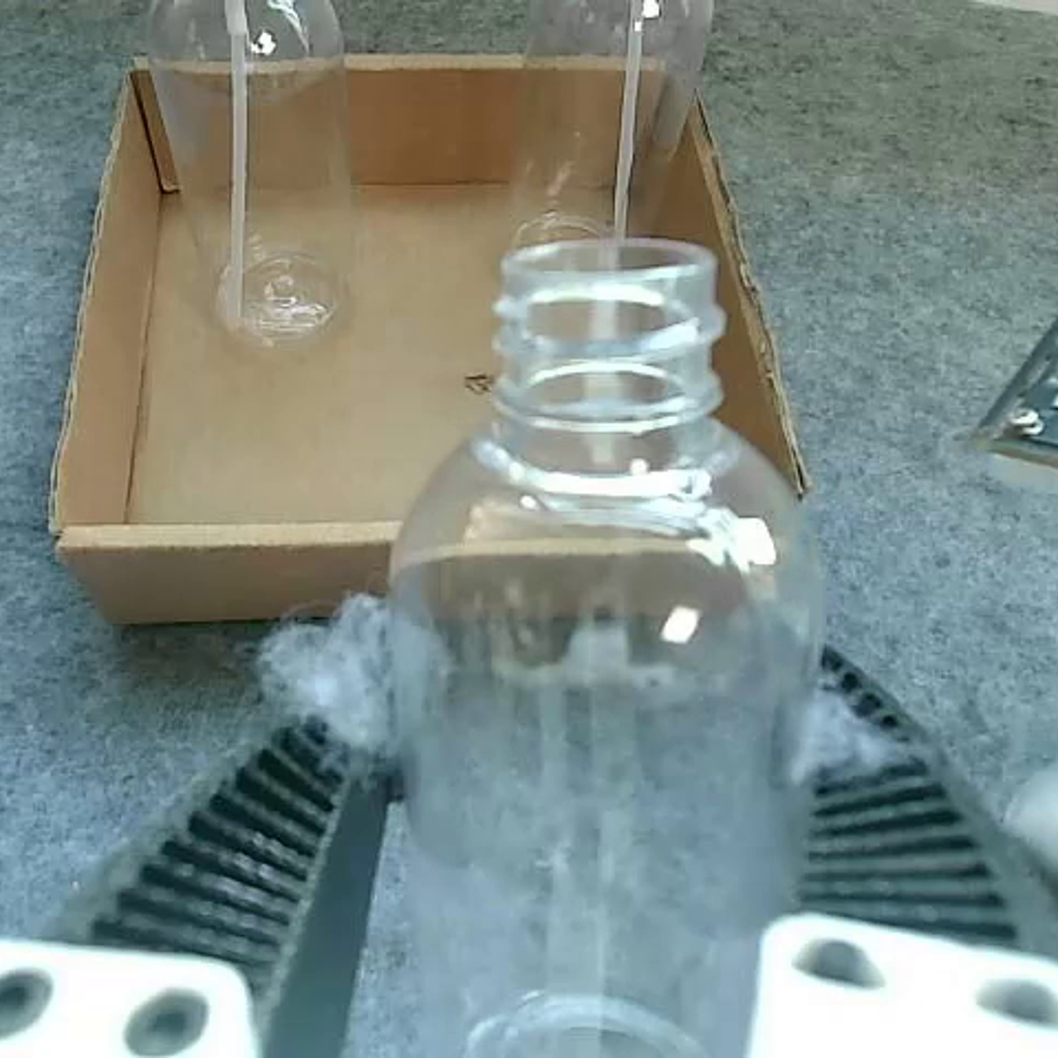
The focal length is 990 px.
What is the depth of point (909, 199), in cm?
31.7
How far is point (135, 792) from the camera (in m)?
0.216
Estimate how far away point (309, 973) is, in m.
0.091
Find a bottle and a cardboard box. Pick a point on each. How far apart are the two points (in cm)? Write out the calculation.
Bottle: at (611, 596), depth ~ 10.0 cm
Cardboard box: at (232, 483), depth ~ 25.3 cm
Gap in the image plane ~ 7.5 cm
Depth gap = 25.3 - 10.0 = 15.3 cm
Distance = sqrt(gap in the image plane**2 + depth gap**2) = sqrt(7.5**2 + 15.3**2) = 17.0 cm
